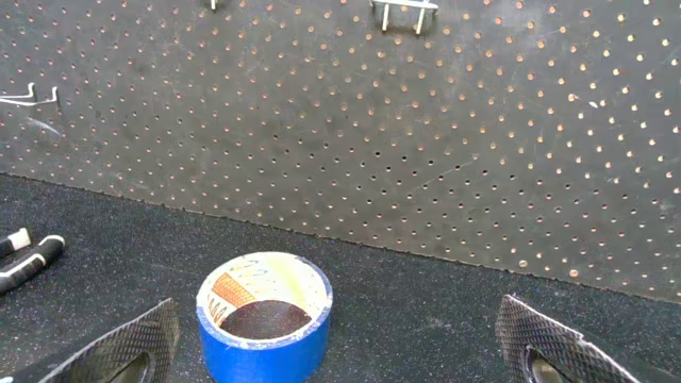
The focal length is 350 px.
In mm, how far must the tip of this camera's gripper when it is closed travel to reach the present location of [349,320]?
202

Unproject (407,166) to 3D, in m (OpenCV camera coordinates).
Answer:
(0.066, -0.027, 0.338)

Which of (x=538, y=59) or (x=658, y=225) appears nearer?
(x=538, y=59)

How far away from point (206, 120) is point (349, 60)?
0.516 ft

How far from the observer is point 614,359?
6.6 centimetres

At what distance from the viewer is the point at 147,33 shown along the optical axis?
1.080 feet

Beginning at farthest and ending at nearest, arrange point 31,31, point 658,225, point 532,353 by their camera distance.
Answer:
1. point 31,31
2. point 658,225
3. point 532,353

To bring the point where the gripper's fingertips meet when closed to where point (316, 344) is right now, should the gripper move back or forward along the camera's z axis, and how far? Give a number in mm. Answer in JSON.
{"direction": "forward", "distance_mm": 129}

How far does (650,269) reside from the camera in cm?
34.0

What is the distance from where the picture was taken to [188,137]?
365 mm

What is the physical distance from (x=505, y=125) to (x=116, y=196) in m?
0.43

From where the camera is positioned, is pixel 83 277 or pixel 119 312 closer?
pixel 119 312

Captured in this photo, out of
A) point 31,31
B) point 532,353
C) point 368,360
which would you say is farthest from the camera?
point 31,31

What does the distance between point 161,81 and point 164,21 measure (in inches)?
2.19

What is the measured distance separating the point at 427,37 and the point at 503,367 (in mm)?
269

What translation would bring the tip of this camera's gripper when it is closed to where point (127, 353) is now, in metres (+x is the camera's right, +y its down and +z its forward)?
(-0.045, 0.003, -0.026)

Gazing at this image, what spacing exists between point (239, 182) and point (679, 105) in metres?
0.40

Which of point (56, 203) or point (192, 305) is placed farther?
point (56, 203)

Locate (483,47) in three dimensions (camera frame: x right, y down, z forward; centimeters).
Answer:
(12.0, -12.2, 28.7)

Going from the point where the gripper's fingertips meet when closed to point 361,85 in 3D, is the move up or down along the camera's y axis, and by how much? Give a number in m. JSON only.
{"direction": "up", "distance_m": 0.129}

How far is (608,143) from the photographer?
0.30m

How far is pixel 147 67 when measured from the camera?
34.3 centimetres

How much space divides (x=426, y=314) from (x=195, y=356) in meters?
0.19

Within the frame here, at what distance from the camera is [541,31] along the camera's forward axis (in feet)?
0.91

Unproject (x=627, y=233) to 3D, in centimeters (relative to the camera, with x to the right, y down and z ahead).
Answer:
(27.5, 3.7, 33.0)

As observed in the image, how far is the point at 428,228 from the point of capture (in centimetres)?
35.9

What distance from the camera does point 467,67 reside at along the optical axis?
0.966 ft
